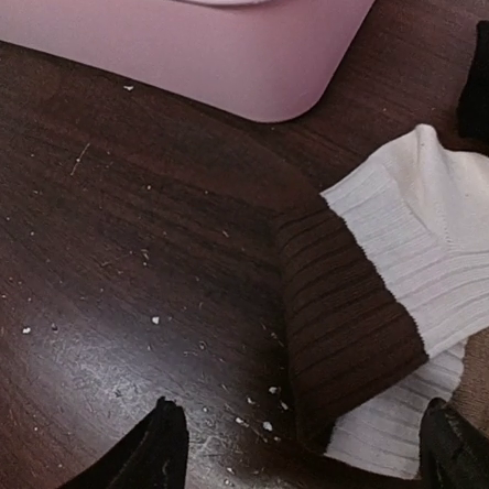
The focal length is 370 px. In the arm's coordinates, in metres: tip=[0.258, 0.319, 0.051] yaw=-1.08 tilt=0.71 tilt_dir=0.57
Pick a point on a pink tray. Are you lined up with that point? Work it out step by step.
Pink tray: pixel (248, 37)
Where the gripper would land if lowered straight down: (306, 408)
Error right in the picture ≈ -0.013 m
Error up in the picture ≈ 0.108 m
Picture right, in the arm's axes = (cos(yaw), sin(yaw)) = (cos(-1.08), sin(-1.08)) = (0.471, -0.882)
Picture up, in the arm's axes = (-sin(yaw), cos(yaw)) = (0.882, 0.471)
Move = error right · picture right + error up · picture up = -0.013 · (0.471, -0.882) + 0.108 · (0.882, 0.471) = (0.089, 0.062) m
Goal = tip + move = (0.258, 0.319) + (0.089, 0.062) = (0.347, 0.381) m
Length of the move = √(0.089² + 0.062²) = 0.108 m
Lined up (within 0.02 m)? 0.108 ≥ 0.02, so no
